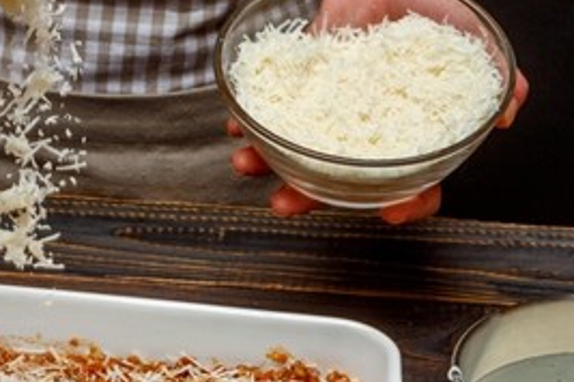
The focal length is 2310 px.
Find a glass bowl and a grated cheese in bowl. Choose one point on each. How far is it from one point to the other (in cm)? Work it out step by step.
Glass bowl: pixel (362, 13), depth ~ 116.1 cm
Grated cheese in bowl: pixel (364, 82), depth ~ 110.7 cm
Difference in the image plane ~ 3.9 cm
Depth difference = 116.1 - 110.7 = 5.4 cm
Straight-line distance = sqrt(difference in the image plane**2 + depth difference**2) = sqrt(3.9**2 + 5.4**2) = 6.7 cm
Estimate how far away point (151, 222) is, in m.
1.20
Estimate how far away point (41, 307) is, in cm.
109.8
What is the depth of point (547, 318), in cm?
103.3
